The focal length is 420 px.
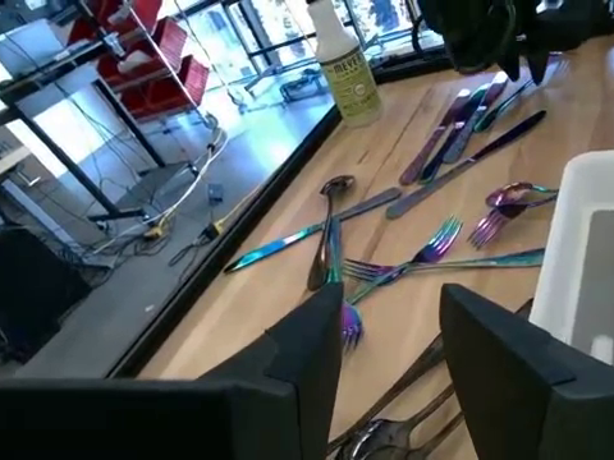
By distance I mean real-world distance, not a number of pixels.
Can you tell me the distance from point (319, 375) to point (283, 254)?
0.43 m

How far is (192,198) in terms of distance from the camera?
271.7cm

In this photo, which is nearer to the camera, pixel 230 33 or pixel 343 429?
pixel 343 429

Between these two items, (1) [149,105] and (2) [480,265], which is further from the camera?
(1) [149,105]

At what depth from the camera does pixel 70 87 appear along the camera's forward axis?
2.37 metres

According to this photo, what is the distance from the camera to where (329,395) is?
0.09 m

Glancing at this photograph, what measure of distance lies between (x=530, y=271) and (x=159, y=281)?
6.492 feet

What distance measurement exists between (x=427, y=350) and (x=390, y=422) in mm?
61

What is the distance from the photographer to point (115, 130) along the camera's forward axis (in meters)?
3.08

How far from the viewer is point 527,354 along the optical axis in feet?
0.21

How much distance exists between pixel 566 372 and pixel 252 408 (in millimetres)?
46

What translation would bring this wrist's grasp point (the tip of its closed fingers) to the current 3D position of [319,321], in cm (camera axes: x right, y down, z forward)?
(-1.8, -0.2, -2.7)

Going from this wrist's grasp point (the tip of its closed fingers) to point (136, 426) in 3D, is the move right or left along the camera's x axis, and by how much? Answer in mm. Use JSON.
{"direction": "left", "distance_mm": 35}

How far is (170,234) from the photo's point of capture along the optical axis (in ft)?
7.99

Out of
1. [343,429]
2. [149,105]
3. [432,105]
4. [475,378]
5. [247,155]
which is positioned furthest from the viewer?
[149,105]

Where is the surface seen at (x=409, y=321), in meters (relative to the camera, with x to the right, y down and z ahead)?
(0.087, 0.077, 0.342)

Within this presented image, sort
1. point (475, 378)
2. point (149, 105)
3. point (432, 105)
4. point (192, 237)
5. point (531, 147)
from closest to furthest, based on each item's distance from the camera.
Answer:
1. point (475, 378)
2. point (531, 147)
3. point (432, 105)
4. point (192, 237)
5. point (149, 105)

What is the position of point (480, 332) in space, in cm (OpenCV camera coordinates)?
(3.1, 1.9, 7.2)

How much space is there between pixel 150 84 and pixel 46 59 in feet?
4.10

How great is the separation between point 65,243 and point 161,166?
0.90 metres

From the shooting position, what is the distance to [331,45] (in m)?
0.59

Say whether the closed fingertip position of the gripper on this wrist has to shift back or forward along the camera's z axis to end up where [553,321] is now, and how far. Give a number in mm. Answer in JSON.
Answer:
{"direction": "forward", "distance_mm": 145}

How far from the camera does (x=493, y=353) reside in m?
0.07

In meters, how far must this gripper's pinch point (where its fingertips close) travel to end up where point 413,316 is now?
0.25

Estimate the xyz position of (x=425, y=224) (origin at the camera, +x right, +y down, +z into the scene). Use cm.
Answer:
(12.4, -0.6, 42.5)

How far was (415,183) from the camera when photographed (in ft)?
1.58

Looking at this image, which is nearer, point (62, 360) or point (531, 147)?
point (531, 147)
